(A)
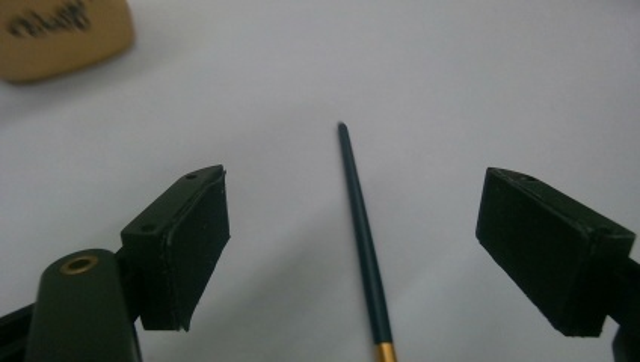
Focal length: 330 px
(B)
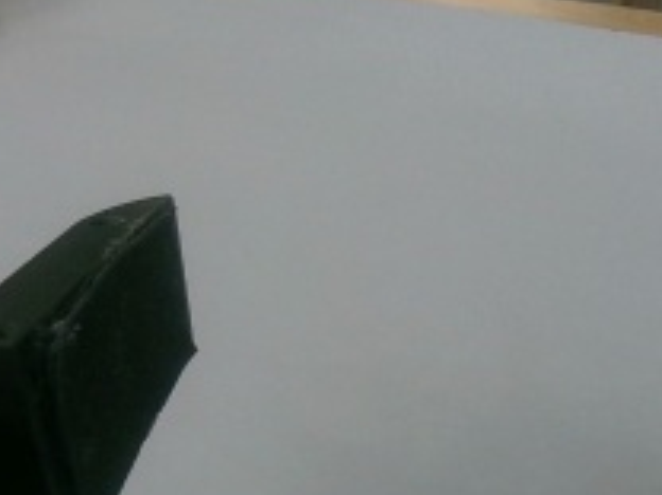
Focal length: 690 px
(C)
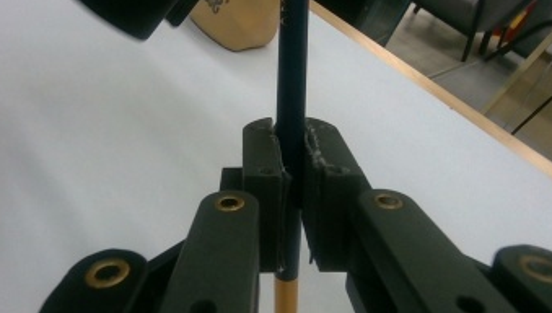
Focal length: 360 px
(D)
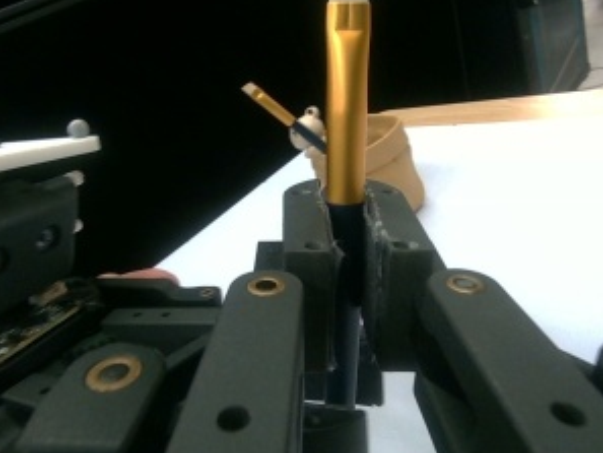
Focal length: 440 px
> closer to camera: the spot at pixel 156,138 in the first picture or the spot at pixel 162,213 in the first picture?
The spot at pixel 162,213 in the first picture
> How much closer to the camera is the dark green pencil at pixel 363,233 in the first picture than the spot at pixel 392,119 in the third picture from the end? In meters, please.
0.170 m
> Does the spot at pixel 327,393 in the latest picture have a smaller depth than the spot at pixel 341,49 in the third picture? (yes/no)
Yes
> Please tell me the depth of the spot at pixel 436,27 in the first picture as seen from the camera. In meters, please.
Approx. 0.246 m
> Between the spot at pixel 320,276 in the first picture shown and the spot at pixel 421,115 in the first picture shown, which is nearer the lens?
The spot at pixel 320,276 in the first picture shown
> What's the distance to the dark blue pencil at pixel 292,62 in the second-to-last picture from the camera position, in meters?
Approx. 0.094 m
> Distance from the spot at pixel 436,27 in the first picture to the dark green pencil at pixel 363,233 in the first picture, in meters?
Approx. 0.184 m
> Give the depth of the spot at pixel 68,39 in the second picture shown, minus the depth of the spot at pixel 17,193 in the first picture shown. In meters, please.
0.281 m
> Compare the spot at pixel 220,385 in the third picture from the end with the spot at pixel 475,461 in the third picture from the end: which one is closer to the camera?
The spot at pixel 475,461 in the third picture from the end
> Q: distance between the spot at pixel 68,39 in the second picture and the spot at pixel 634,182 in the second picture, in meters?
Approx. 0.331 m
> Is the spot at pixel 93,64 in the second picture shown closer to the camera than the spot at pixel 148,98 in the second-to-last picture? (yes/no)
No
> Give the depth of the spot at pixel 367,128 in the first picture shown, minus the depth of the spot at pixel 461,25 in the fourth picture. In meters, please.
-1.079 m
